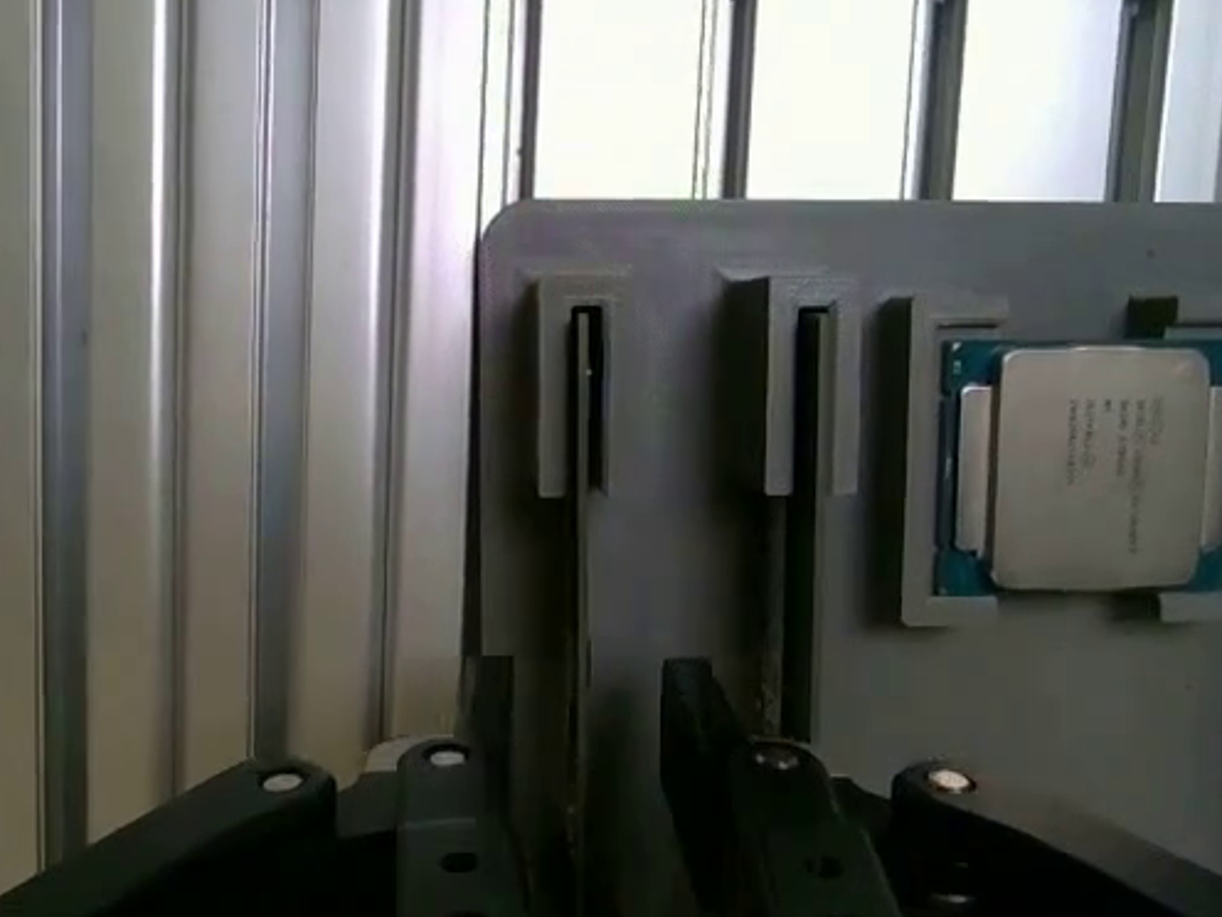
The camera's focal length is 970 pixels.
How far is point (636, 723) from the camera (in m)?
0.181
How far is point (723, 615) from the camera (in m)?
0.181
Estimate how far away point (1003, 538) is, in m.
0.168
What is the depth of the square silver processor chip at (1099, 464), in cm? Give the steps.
Real size ≈ 4.2 cm
Endpoints: (1094, 589), (1105, 348)
Apparent size = √((1105 − 1094)² + (589 − 348)²) = 241 px
Depth = focal length × real size ÷ apparent size = 970 × 4.2 ÷ 241 = 16.9 cm
